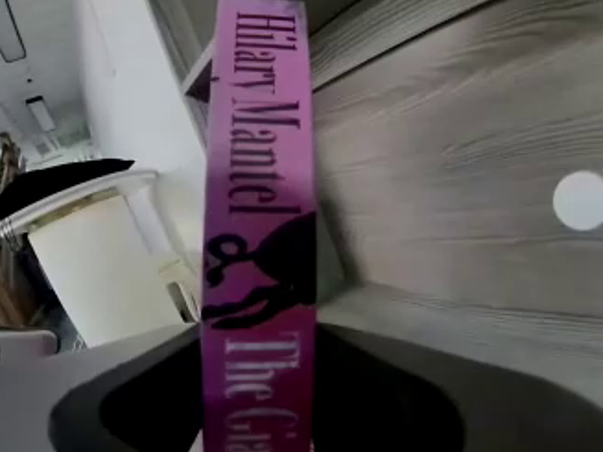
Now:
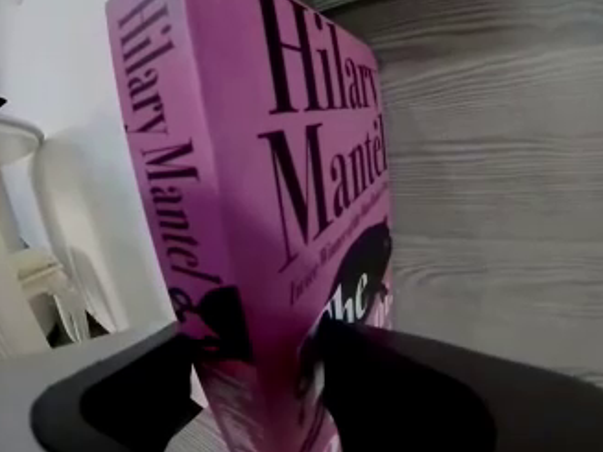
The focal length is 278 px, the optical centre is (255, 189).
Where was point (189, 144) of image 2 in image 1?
moved
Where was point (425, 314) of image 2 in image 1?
[368, 259]
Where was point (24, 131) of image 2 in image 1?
[147, 174]
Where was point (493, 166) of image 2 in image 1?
[368, 175]
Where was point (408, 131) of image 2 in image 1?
[329, 162]
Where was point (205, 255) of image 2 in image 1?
moved
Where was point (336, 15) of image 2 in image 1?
hidden
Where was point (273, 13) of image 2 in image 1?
moved
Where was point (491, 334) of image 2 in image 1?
[404, 270]
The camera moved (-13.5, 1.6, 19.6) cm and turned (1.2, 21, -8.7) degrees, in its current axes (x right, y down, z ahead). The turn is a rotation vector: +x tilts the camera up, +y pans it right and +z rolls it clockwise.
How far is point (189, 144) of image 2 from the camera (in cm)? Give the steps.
In image 1: it moved, so can't triangulate
Depth by eye: about 6.4 cm
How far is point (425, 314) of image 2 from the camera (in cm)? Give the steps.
In image 1: (368, 259)
Lens distortion: too large to triangulate
Depth by eye: about 19.2 cm
